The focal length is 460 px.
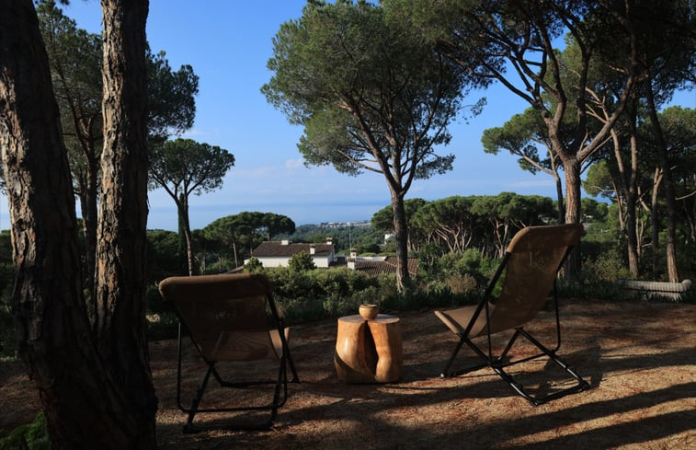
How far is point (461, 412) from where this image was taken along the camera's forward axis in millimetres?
2275

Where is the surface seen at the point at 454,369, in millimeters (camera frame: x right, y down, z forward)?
(704, 953, 3039)

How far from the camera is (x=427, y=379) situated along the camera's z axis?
2867mm

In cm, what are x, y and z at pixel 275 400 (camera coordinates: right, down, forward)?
(-36, 86, 227)

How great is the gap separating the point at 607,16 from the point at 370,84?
4275 mm

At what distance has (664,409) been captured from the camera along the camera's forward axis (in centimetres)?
214

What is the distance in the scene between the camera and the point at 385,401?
251cm

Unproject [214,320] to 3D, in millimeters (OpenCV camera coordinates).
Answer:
(-698, 501, 2410)

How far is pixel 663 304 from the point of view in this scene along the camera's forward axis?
4934 millimetres

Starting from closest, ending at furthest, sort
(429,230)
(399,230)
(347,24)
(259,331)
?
1. (259,331)
2. (347,24)
3. (399,230)
4. (429,230)

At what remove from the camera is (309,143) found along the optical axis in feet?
41.6

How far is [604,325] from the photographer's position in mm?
4098

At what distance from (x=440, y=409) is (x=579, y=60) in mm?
10678

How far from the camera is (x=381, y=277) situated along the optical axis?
18500 millimetres

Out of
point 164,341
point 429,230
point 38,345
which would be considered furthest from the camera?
point 429,230

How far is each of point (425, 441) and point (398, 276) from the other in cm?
805

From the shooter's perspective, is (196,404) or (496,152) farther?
(496,152)

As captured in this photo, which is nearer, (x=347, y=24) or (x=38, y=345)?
(x=38, y=345)

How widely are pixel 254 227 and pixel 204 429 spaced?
1386 inches

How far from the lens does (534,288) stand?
2.65 meters

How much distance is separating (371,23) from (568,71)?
5659mm

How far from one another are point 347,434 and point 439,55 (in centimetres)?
857
